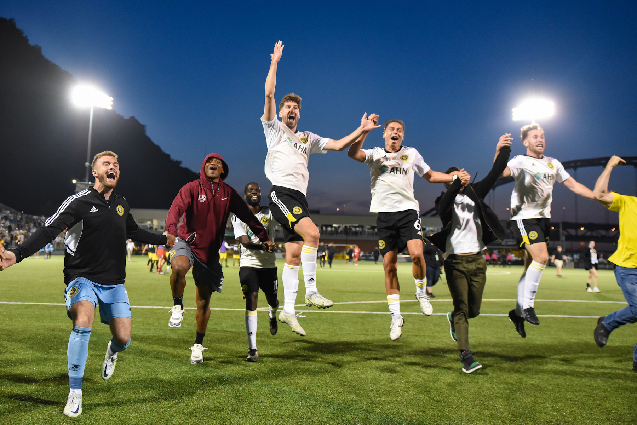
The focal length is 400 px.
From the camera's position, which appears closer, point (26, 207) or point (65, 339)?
point (65, 339)

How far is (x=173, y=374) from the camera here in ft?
16.5

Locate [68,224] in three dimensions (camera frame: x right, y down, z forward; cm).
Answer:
(-251, 12, 398)

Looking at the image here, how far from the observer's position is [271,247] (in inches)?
214

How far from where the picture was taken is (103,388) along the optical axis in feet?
14.6

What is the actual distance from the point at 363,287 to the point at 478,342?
10624mm

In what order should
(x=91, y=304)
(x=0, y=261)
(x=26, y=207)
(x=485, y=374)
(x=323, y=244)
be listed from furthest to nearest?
(x=26, y=207) → (x=323, y=244) → (x=485, y=374) → (x=91, y=304) → (x=0, y=261)

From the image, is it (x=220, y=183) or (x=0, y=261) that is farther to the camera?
(x=220, y=183)

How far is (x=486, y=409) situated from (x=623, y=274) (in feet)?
11.0

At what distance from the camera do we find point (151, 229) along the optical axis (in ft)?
219

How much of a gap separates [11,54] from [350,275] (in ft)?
274

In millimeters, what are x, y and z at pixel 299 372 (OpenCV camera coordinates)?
(-249, 2145, 5301)

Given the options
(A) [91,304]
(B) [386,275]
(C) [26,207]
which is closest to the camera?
(A) [91,304]

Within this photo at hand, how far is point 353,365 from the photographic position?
5.71 metres

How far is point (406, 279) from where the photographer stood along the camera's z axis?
75.9ft

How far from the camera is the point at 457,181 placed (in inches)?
224

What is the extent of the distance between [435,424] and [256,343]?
3756 millimetres

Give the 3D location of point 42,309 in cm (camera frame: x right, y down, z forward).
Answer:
(-655, 230, 941)

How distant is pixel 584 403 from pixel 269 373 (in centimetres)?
370

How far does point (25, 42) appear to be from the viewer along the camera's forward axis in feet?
250

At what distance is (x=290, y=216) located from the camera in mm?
5715

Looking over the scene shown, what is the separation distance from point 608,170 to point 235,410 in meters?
6.12

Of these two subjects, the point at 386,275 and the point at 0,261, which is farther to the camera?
the point at 386,275
